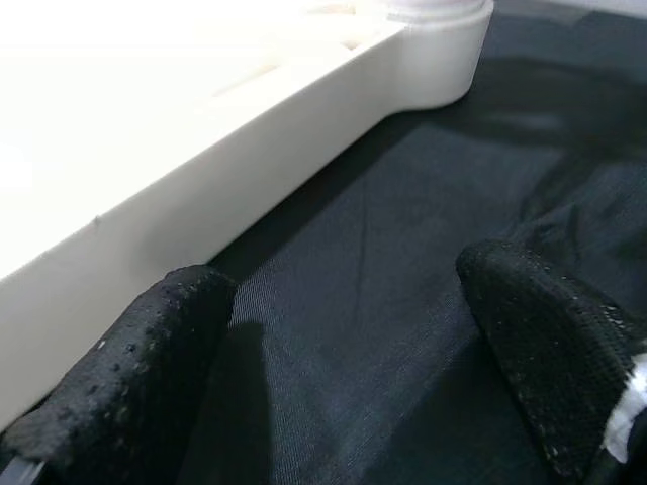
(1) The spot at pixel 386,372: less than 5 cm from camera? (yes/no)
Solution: no
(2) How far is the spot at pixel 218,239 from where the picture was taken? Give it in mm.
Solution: Close to 122 mm.
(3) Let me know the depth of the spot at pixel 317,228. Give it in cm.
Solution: Somewhere near 14 cm.
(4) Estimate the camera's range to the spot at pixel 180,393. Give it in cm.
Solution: Its depth is about 7 cm.
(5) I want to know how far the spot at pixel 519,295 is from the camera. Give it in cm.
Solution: It's about 8 cm away.
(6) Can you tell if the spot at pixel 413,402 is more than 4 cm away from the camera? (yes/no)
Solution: yes
